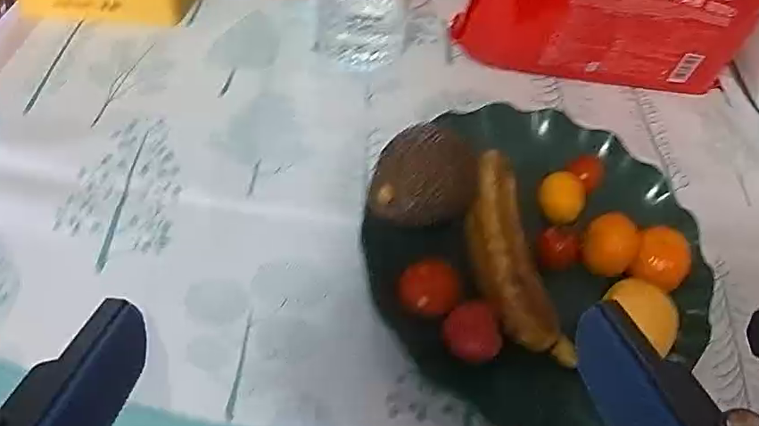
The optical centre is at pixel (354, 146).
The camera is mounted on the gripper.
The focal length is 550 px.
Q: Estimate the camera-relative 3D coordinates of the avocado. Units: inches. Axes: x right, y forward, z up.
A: (1.5, 11.9, -0.6)
